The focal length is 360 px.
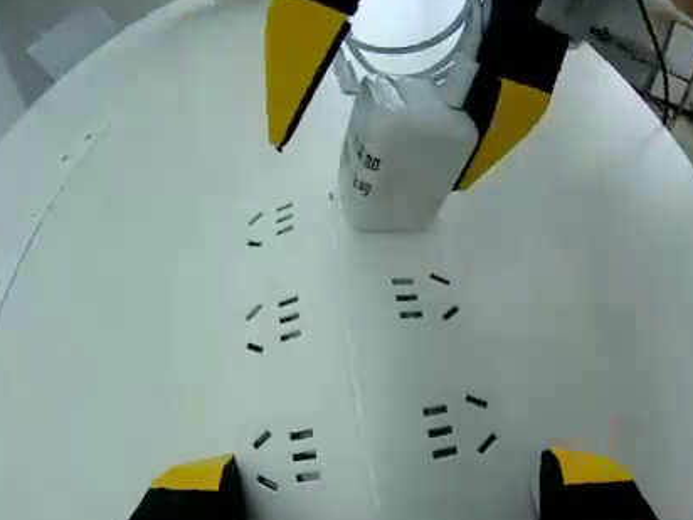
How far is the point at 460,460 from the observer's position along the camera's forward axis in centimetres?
8.9

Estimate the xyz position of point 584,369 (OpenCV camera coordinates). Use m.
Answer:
(0.101, 0.045, 0.122)

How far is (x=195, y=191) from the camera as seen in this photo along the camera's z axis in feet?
0.700

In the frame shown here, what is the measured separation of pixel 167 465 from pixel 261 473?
6.2 centimetres

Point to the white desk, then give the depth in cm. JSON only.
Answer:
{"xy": [81, 258], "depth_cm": 19.7}

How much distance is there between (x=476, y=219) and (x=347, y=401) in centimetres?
11.8

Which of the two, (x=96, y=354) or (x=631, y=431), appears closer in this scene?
(x=631, y=431)

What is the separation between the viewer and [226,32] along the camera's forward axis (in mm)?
443

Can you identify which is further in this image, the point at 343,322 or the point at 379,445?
the point at 343,322

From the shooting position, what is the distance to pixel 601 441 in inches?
4.04

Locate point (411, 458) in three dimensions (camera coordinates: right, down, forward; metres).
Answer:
(0.018, 0.057, 0.089)

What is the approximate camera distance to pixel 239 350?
12.0 centimetres

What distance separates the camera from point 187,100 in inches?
11.95

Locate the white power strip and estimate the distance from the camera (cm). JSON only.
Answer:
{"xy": [409, 162], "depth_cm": 11.1}

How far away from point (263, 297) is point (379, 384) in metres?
0.057

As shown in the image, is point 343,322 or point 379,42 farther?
point 379,42

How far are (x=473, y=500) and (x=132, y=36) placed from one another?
106.6 cm

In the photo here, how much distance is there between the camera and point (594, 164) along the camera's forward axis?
0.197m

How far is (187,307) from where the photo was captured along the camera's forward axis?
163 mm
